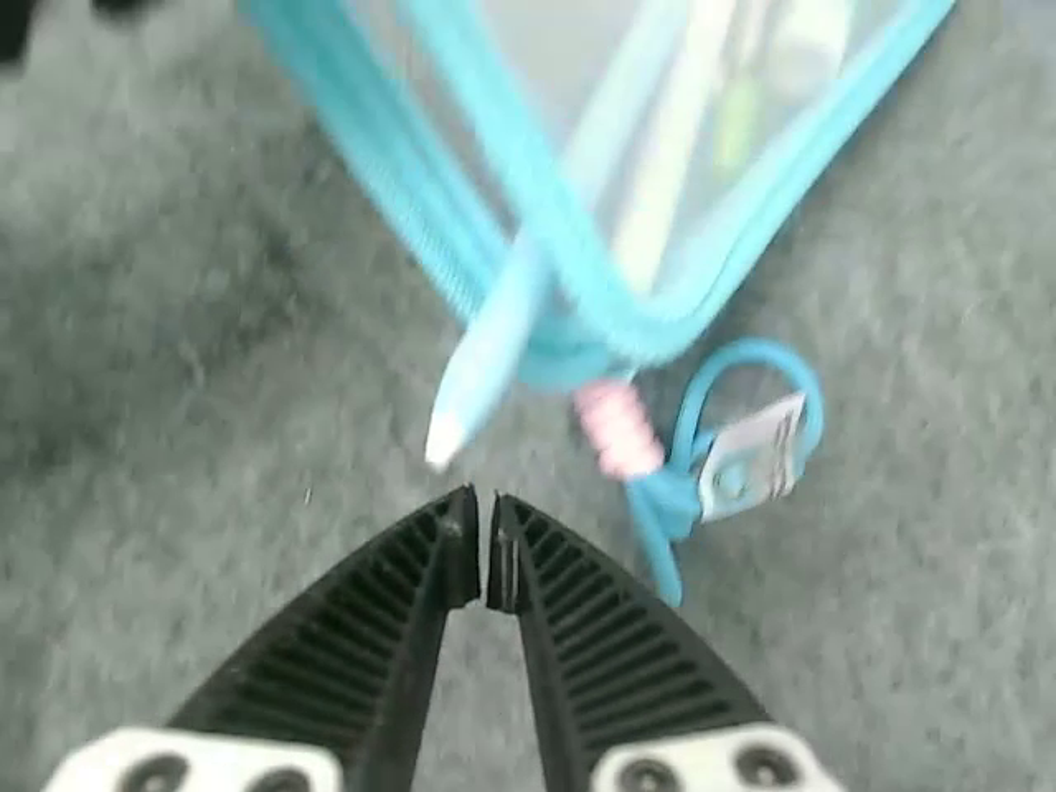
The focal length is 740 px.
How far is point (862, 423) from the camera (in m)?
0.234
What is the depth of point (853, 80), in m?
0.230
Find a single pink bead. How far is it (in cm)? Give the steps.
Pixel: (614, 426)
Edges: (588, 441), (647, 416)
Size in the image = sqrt((647 - 588)^2 + (441 - 416)^2) = 64 px
True size: about 1.9 cm
Distance from the camera = focal length * true size / size in the image = 740 * 1.9 / 64 = 22.0 cm
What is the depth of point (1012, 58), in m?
0.250
